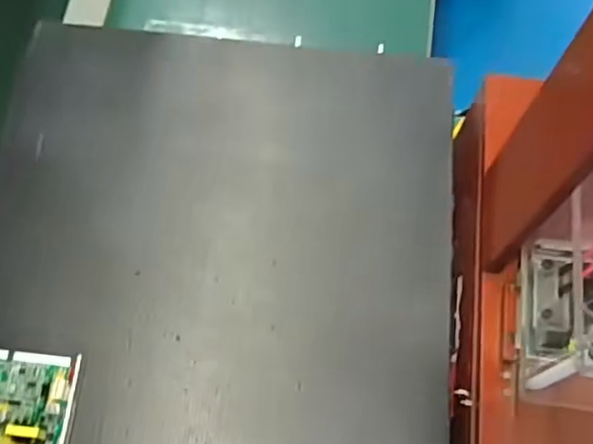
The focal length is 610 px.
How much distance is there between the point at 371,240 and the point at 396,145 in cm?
9.5

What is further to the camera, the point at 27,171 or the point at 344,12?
the point at 344,12

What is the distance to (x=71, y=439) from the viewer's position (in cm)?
41.9

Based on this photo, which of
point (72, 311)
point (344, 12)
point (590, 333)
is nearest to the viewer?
point (590, 333)

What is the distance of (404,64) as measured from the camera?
23.59 inches

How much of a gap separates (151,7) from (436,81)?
14.89 inches

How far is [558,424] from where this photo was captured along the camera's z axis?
42.2 cm

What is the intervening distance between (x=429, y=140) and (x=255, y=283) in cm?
20.2

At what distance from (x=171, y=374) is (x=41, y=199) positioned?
0.191 m

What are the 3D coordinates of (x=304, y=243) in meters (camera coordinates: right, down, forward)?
(0.005, 0.021, 0.528)

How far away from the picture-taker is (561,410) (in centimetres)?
42.3

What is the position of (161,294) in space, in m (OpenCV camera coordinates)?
(-0.111, 0.060, 0.483)

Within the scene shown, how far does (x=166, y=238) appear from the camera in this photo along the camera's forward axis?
51.6 centimetres

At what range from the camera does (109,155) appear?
0.551 m

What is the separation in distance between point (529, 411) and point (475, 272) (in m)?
0.115

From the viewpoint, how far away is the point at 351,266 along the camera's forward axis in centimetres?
51.6

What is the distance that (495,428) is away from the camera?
0.430 meters

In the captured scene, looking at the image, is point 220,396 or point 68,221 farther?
point 68,221

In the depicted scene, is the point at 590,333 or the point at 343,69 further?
the point at 343,69

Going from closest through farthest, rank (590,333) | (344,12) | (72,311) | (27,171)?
(590,333)
(72,311)
(27,171)
(344,12)

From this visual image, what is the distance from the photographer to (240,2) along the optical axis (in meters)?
0.805

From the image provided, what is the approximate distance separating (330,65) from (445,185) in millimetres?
162

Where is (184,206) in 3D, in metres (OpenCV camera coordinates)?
(-0.101, -0.011, 0.538)
